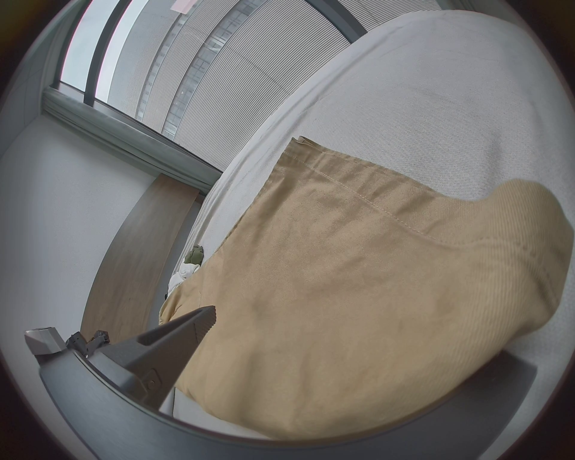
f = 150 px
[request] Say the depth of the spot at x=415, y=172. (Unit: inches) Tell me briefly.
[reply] The spot at x=415, y=172 appears at a camera distance of 2.8in.
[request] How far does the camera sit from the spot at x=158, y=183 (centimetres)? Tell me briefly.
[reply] The camera sees the spot at x=158, y=183 at a depth of 101.0cm.
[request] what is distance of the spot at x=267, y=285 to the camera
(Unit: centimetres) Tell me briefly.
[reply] Measured from the camera, the spot at x=267, y=285 is 12.1cm away.
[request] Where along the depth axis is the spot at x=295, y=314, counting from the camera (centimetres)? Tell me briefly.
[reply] Along the camera's viewing axis, the spot at x=295, y=314 is 9.1cm out.
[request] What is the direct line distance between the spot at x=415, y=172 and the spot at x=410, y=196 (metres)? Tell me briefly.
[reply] The distance of the spot at x=415, y=172 from the spot at x=410, y=196 is about 0.019m.
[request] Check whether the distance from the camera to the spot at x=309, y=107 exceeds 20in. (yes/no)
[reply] No.
